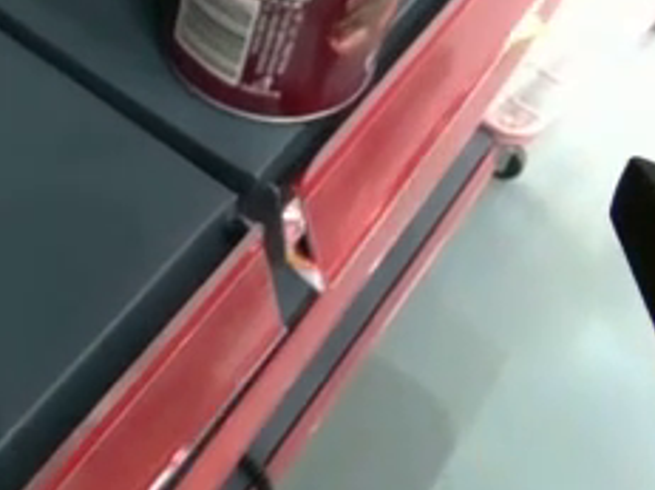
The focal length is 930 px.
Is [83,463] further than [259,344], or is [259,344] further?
[259,344]

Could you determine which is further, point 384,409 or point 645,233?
point 384,409

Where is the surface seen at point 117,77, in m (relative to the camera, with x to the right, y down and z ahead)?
(-0.062, -0.049, 0.270)

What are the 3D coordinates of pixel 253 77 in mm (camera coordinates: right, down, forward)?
(-22, -47, 263)

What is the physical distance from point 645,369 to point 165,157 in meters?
1.274

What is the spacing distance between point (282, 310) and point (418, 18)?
107 mm

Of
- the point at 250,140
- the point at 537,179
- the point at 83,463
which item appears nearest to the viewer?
the point at 83,463

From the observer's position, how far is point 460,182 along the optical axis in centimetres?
142.7

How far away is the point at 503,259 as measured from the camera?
1.463 metres

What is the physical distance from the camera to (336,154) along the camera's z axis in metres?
0.280

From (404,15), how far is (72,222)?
0.439ft

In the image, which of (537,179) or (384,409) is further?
(537,179)

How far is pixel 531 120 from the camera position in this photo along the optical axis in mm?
1573

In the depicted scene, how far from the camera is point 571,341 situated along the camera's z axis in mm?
1419

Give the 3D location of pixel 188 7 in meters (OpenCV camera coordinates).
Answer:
(-0.039, -0.066, 0.257)

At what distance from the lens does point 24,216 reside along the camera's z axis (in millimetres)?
238

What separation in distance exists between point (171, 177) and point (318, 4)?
6.1cm

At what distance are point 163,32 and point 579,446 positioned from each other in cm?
116.9

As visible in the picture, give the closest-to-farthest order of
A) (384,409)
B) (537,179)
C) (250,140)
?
(250,140)
(384,409)
(537,179)

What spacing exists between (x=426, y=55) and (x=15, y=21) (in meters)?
0.132

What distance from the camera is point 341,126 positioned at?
283 mm

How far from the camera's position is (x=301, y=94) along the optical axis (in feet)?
0.885

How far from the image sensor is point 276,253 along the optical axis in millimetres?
274
